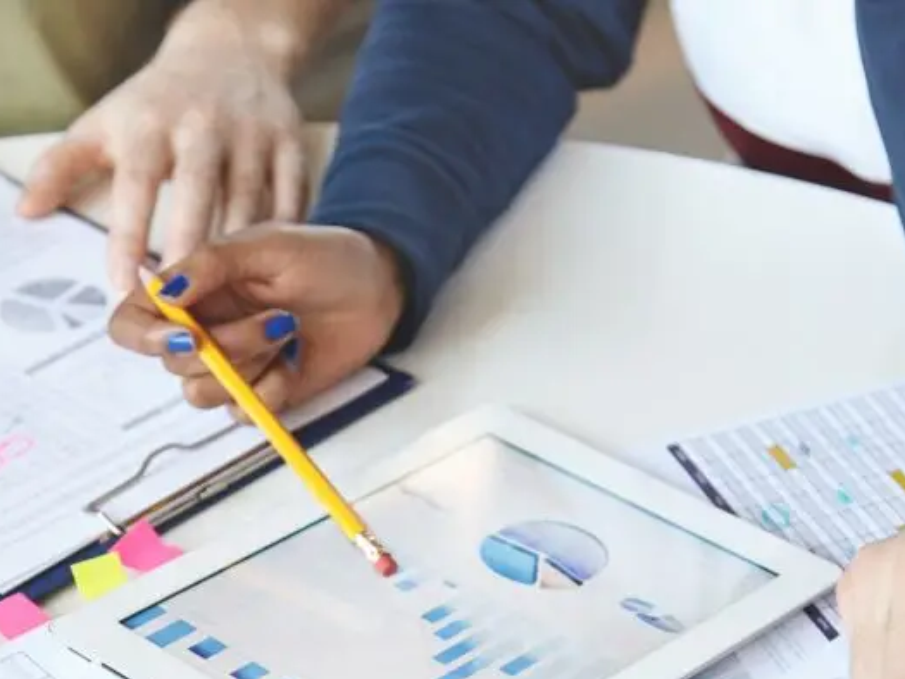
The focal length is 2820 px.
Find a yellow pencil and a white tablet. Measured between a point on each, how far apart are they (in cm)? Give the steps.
Yellow pencil: pixel (278, 435), depth ≈ 114.9 cm
White tablet: pixel (457, 621), depth ≈ 105.8 cm
Offset across the image ≈ 10.3 cm
Depth offset = 114.9 - 105.8 = 9.1 cm
Total distance = sqrt(offset across the image^2 + depth offset^2) = sqrt(10.3^2 + 9.1^2) = 13.7 cm
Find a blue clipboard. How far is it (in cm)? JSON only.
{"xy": [59, 571], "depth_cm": 110.6}
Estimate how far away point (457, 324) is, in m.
1.267
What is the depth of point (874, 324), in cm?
125.5
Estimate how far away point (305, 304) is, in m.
1.224
